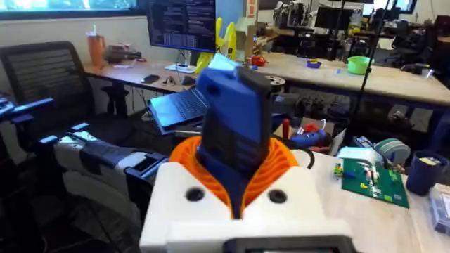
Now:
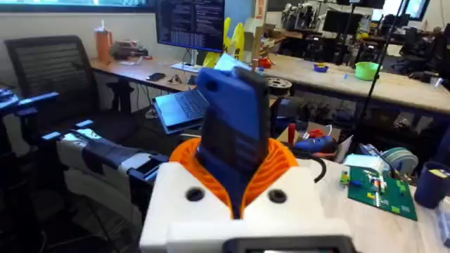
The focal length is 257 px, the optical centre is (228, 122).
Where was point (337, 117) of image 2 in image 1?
[332, 111]
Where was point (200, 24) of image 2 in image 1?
[191, 25]
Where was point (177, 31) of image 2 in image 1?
[169, 33]
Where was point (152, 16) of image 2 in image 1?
[143, 19]
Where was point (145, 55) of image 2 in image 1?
[139, 57]
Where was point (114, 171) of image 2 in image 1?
[112, 171]
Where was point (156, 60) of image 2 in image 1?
[149, 63]
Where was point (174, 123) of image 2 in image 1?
[169, 123]
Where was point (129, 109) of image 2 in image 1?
[124, 113]
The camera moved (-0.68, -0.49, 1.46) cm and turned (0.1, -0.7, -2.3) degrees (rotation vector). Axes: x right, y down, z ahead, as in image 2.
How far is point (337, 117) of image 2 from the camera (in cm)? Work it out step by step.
Match in image 1: (332, 111)
Lens distortion: small
With the camera's turn undone = (332, 111) rotated by (-0.1, 0.7, 2.3) degrees = (336, 116)
Shift in x = 336 - 337 = -1 px, too small to triangulate
Estimated depth ≈ 285.5 cm
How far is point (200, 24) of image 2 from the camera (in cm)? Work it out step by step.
Match in image 1: (191, 25)
Lens distortion: small
With the camera's turn undone = (191, 25) rotated by (-0.1, 0.7, 2.3) degrees = (198, 24)
Shift in x = 198 - 200 = -2 px, too small to triangulate
Estimated depth ≈ 189.1 cm
